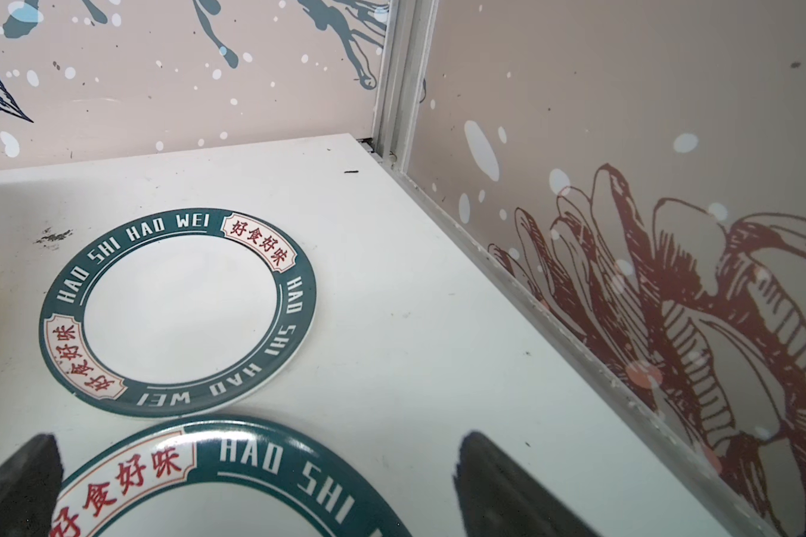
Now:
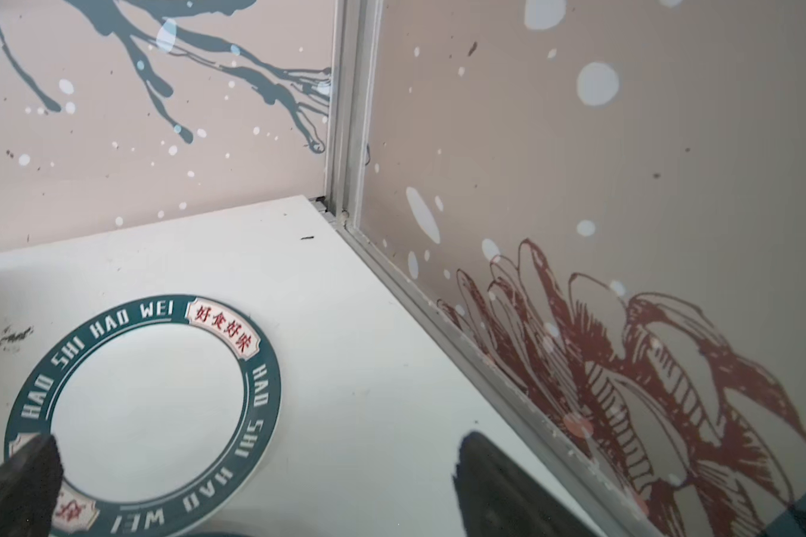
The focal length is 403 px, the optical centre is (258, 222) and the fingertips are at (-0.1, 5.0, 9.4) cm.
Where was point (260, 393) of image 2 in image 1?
[294, 302]
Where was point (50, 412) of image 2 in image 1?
[84, 299]
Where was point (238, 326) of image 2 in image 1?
[274, 242]
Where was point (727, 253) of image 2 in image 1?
out of view
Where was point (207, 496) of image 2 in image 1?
[234, 384]
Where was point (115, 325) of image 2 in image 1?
[150, 232]
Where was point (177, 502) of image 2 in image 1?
[204, 388]
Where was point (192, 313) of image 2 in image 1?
[228, 227]
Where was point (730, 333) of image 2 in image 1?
out of view
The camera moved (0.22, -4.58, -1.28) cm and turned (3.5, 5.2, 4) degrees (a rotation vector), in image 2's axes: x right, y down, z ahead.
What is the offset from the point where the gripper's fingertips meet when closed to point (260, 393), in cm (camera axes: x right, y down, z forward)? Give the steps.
In image 1: (294, 302)
Lens distortion: small, but non-square pixels can throw off triangulation
Depth by eye ≈ 28.0 cm
Right of the camera ≈ 0.2 cm
Down from the camera ≈ 11.1 cm
From the fingertips = (right, down, depth) - fingertips = (0.2, 11.1, 28.0) - (-0.1, 5.0, 9.4) = (0.3, 6.1, 18.6) cm
Between the fingers? no
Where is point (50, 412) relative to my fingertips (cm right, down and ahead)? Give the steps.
In image 1: (84, 299)
Lens distortion: small, but non-square pixels can throw off triangulation
Depth by eye ≈ 27.2 cm
Right of the camera ≈ -14.1 cm
Down from the camera ≈ 12.0 cm
From the fingertips = (right, down, depth) - fingertips = (-14.1, 12.0, 27.2) - (-0.1, 5.0, 9.4) = (-14.0, 7.0, 17.8) cm
Between the fingers? no
